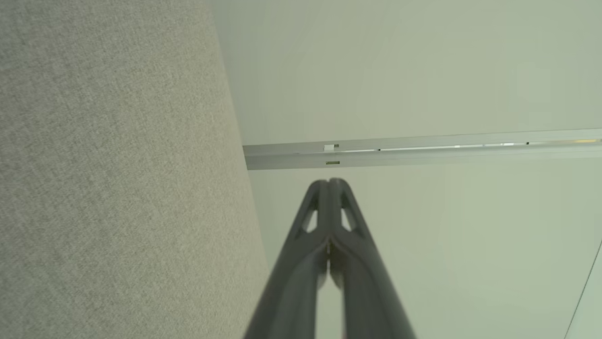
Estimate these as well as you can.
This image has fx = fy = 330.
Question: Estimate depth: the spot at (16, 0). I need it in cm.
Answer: I'd say 14.6 centimetres.

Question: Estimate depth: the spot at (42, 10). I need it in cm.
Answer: I'd say 15.9 centimetres.

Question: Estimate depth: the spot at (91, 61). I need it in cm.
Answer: I'd say 18.7 centimetres.

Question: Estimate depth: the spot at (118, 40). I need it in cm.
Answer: I'd say 21.0 centimetres.

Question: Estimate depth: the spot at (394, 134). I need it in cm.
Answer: I'd say 73.7 centimetres.

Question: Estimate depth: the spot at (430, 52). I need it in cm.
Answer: I'd say 65.2 centimetres.

